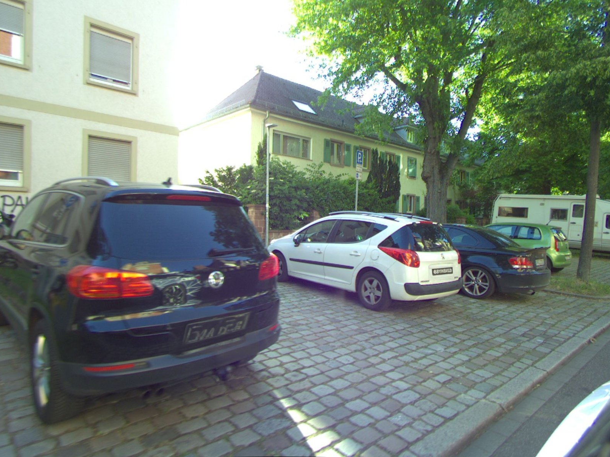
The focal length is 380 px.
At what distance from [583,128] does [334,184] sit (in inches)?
370

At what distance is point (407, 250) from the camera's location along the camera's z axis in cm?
571

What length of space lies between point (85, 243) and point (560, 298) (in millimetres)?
8605

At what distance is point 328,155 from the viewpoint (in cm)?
2292

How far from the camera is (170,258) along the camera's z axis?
2.42 m

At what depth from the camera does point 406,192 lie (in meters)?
29.0

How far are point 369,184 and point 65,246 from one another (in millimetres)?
18732

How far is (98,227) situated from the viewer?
2.34 meters

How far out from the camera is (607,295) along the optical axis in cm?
828

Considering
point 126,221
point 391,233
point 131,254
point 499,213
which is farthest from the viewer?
point 499,213

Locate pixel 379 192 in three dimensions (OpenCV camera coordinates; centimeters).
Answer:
(385, -183, 2007)

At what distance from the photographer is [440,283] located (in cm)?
598

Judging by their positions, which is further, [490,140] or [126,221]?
[490,140]

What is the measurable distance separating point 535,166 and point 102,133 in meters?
26.0

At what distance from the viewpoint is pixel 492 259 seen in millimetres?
7368

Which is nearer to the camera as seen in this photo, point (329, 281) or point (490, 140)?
point (329, 281)

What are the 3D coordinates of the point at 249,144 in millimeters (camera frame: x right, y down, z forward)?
(-2844, -4103, 19074)

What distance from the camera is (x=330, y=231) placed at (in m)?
6.96

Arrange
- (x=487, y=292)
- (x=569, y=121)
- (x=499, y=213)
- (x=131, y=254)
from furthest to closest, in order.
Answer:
(x=499, y=213)
(x=569, y=121)
(x=487, y=292)
(x=131, y=254)

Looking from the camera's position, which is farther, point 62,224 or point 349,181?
point 349,181

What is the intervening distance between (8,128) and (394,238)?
32.0 ft

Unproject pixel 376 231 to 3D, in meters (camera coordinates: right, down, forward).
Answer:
(1.17, 0.05, 6.31)

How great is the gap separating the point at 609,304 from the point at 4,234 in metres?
9.73
